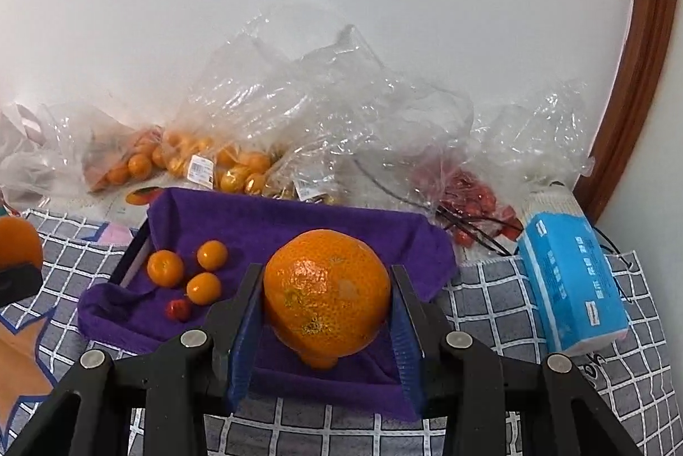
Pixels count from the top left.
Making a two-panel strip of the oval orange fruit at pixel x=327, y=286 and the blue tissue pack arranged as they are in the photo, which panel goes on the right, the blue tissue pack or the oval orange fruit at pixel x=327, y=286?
the blue tissue pack
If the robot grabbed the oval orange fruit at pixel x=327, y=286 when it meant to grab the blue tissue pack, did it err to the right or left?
left
